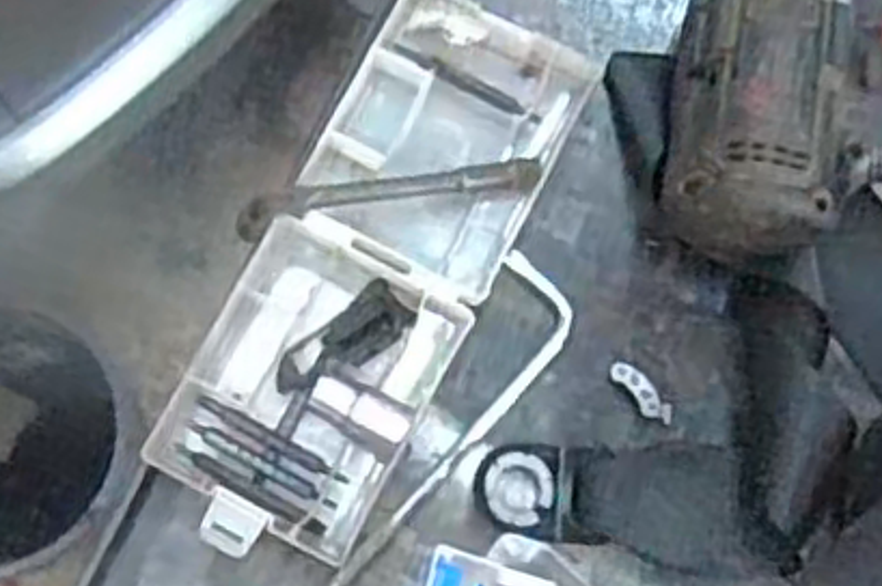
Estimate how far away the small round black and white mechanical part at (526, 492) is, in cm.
48.1
